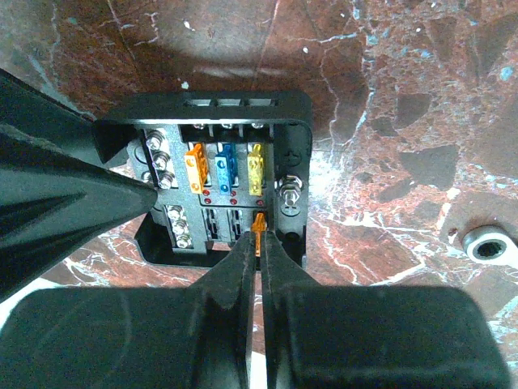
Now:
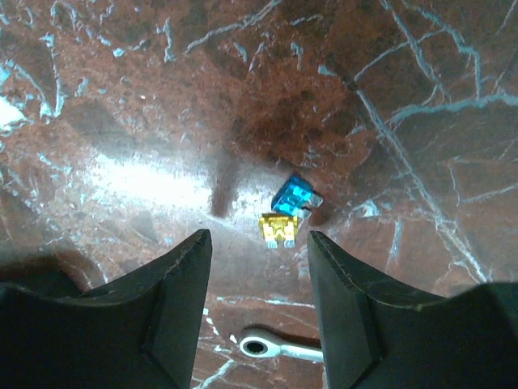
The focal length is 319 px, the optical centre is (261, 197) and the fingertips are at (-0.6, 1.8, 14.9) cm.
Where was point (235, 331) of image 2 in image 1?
[463, 228]
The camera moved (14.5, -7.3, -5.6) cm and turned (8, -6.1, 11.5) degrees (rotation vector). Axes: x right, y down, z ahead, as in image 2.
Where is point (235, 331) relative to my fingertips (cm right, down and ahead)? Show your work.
Same point in image 1: (463, 228)
Lens distortion: small
Corrected for the turn = (463, 228) rotated by (-8, 6.1, -11.5) degrees = (525, 229)
Parallax in x = 525 - 235 = 290 px
Pixels from centre = 525 - 261 = 264 px
Depth = (focal length * move right - pixels from centre * move ahead) / parallax = (319 * 14.5 - 264 * (-5.6)) / 290 = (4625.5 - (-1478.4)) / 290 = 6103.9 / 290 = 21.0 cm
Right of the camera = (x - centre x) * depth / focal length = (235 - 261) * 21.0 / 319 = -1.7 cm
Down from the camera = (y - centre y) * depth / focal length = (331 - 197) * 21.0 / 319 = 8.8 cm
From the fingertips = (right, down, depth) - fingertips = (-1.7, 8.8, 21.0) - (-0.6, 1.8, 14.9) = (-1.1, 7.0, 6.1) cm
Between the fingers? no
